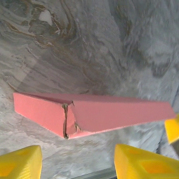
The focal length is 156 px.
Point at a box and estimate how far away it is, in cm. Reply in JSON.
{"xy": [112, 114], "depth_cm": 15.9}
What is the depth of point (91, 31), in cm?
28.0
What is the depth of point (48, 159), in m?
0.293
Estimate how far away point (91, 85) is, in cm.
31.3
